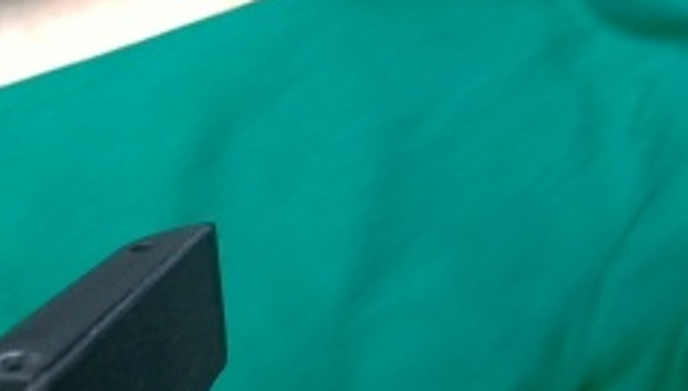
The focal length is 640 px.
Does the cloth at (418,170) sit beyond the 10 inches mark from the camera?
No.
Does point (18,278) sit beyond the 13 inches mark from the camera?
No.
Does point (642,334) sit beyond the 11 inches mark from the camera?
No.
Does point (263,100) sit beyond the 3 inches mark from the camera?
Yes.
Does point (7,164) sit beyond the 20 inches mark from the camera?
No.
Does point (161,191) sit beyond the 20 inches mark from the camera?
No.
